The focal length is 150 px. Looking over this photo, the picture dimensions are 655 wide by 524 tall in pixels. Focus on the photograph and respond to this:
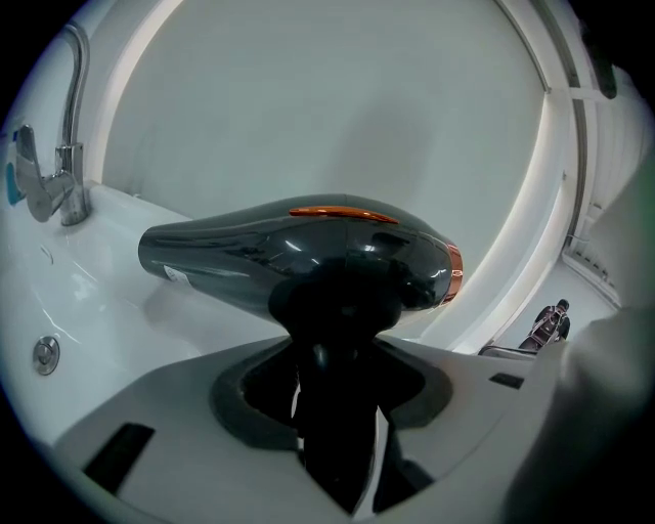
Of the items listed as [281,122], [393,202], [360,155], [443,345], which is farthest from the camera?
[443,345]

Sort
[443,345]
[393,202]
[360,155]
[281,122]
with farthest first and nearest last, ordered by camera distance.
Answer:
[443,345]
[393,202]
[360,155]
[281,122]

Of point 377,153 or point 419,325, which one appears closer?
point 377,153

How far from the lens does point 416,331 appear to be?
809mm

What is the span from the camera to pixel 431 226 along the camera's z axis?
419mm

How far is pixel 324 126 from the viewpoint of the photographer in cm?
24.6

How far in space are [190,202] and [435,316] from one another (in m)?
1.16

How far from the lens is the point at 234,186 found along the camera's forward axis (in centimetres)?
27.1

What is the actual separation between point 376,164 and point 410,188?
0.12 m

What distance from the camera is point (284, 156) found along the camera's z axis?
263 mm

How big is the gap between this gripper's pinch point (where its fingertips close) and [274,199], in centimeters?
29.2

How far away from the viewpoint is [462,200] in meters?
0.39

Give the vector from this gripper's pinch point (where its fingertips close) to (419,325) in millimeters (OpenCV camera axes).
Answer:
(519, 326, 677)

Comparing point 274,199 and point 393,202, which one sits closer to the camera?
point 274,199

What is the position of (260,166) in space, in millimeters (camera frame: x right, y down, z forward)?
(-134, -188, 263)

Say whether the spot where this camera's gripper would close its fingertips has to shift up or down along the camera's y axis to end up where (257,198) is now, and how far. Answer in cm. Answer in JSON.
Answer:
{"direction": "up", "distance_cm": 18.5}

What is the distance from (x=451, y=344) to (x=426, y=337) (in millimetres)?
164

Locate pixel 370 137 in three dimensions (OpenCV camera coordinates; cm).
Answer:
(9.0, -26.1, 27.0)

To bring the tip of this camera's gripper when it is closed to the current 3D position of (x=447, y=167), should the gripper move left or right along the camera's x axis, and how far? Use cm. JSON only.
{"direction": "right", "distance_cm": 32.2}

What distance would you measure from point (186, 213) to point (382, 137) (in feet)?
1.52

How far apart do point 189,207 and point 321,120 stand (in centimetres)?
33.3

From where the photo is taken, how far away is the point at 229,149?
23.2 centimetres

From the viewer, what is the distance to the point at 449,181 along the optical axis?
1.148 ft

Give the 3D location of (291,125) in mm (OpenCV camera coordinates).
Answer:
(-71, -259, 234)

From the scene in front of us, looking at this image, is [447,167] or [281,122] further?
[447,167]

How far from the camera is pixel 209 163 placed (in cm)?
23.4

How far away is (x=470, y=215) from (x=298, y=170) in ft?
1.93
